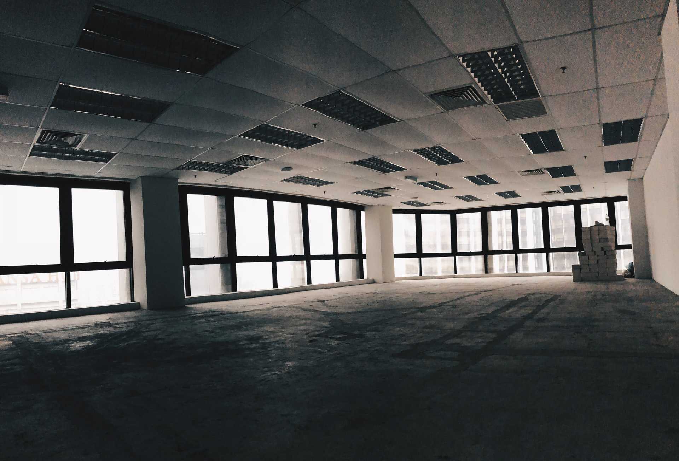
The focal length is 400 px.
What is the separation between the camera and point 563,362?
3062 millimetres

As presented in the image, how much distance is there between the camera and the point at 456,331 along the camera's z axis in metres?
4.56

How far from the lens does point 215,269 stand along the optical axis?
10320mm

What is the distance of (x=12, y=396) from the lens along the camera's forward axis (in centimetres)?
293

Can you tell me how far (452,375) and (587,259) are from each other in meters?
10.7

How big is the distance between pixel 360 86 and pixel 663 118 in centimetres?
478

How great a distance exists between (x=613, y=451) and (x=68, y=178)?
32.5ft

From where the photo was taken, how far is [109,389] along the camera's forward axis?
297cm

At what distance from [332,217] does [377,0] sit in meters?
10.9

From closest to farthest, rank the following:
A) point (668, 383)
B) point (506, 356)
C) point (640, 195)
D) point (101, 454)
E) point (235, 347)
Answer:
point (101, 454) → point (668, 383) → point (506, 356) → point (235, 347) → point (640, 195)

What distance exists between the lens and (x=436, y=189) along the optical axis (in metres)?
12.0

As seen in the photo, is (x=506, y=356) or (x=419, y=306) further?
(x=419, y=306)

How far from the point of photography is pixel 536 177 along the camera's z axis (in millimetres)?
10312

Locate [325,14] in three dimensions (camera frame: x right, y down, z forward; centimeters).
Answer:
(-12, -178, 328)

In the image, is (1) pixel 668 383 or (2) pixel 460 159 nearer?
(1) pixel 668 383

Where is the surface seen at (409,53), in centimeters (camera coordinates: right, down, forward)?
(69, -176, 393)

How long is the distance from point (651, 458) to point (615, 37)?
3666mm

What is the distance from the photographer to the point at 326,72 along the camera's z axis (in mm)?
4262

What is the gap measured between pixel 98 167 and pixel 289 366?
665 cm

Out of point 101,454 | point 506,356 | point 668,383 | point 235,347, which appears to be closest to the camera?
point 101,454

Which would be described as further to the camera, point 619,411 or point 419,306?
point 419,306

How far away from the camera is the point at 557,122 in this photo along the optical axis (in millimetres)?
6055

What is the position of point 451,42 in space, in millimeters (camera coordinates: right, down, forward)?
(1061, -1775, 3754)
